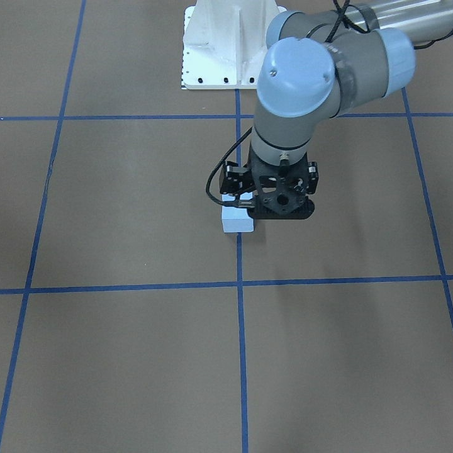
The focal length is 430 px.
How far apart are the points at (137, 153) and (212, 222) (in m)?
0.236
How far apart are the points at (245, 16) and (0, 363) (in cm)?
82.1
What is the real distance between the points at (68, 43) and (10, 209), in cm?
45.8
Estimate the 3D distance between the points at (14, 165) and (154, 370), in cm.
53.6
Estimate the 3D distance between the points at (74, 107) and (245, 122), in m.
0.388
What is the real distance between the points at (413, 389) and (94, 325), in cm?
58.3
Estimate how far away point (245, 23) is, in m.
0.937
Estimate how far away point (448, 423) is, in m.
0.744
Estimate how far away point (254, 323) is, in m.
0.805
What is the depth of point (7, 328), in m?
0.779
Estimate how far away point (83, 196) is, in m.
0.891
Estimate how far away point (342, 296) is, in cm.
83.8
